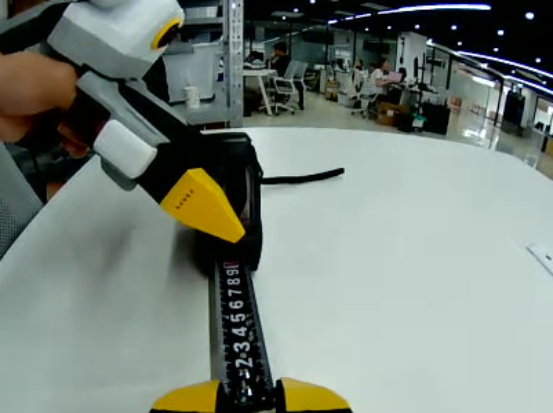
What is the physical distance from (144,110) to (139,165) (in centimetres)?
5.2

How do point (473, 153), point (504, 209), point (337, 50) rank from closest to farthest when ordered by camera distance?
point (504, 209)
point (473, 153)
point (337, 50)

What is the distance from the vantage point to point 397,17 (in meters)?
4.85

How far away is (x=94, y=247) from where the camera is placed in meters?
0.22

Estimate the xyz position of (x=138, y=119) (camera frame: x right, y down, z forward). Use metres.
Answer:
(-0.077, -0.052, 0.148)

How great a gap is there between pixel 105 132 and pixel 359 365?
187mm

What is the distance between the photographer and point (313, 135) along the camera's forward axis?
0.54 metres

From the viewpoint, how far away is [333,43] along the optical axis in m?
5.52

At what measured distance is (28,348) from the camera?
118 mm

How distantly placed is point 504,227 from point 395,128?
4.37m

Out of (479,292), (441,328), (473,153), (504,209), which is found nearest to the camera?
(441,328)

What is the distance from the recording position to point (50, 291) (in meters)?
0.17

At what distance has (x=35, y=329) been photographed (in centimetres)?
13.2

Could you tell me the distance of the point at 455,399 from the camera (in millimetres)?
113

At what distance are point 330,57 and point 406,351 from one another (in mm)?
6485

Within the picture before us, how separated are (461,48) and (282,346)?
687.8cm

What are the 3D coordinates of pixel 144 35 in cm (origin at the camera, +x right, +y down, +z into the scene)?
(-7.2, -10.2, 13.4)

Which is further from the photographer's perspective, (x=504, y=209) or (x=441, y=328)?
(x=504, y=209)

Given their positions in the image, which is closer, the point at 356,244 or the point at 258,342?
the point at 258,342

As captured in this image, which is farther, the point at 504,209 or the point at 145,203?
the point at 504,209

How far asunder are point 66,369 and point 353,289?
0.19 m

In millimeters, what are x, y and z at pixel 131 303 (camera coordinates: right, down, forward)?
(-95, 62, 167)

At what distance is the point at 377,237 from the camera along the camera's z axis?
25.0 cm
